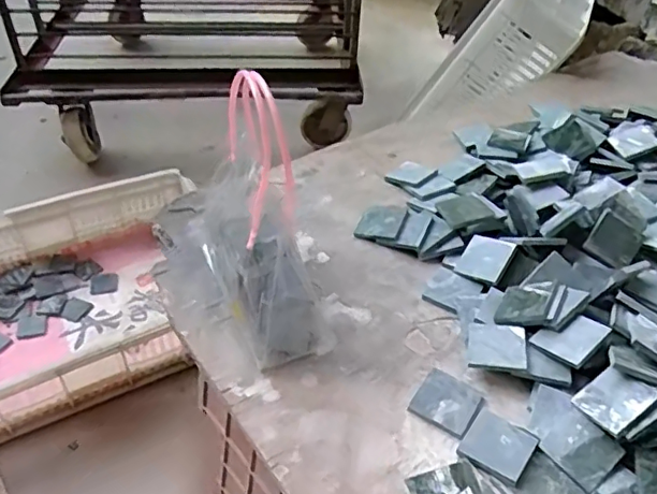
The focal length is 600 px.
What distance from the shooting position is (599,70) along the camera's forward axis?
37.16 inches

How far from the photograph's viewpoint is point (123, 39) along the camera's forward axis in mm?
1407

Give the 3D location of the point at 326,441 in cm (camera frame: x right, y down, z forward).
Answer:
(-0.1, 15.6, 48.4)

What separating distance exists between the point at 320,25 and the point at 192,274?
48.41 inches

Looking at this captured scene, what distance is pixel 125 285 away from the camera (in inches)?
43.60

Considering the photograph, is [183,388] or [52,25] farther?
[52,25]

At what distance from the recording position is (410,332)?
22.09 inches

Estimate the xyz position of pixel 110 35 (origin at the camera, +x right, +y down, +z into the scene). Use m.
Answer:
(-0.490, -0.473, 1.356)

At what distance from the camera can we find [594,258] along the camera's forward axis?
59.9cm

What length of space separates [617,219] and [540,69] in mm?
445

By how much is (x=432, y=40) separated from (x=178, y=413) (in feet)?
4.454

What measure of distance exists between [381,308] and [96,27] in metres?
1.046

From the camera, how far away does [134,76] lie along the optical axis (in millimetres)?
1159

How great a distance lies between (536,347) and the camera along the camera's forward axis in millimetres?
525

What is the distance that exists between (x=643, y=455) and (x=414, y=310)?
8.66 inches

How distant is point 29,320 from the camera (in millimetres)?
1029

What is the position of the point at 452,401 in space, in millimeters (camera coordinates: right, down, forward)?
(104, 129, 505)

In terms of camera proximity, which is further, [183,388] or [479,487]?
[183,388]

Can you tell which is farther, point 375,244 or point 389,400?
point 375,244

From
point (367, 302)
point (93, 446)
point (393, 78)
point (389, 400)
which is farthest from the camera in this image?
point (393, 78)

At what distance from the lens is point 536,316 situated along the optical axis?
0.528m

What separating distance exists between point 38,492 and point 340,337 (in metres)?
0.685

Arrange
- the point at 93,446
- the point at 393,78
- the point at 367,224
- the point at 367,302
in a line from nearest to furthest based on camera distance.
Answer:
1. the point at 367,302
2. the point at 367,224
3. the point at 93,446
4. the point at 393,78
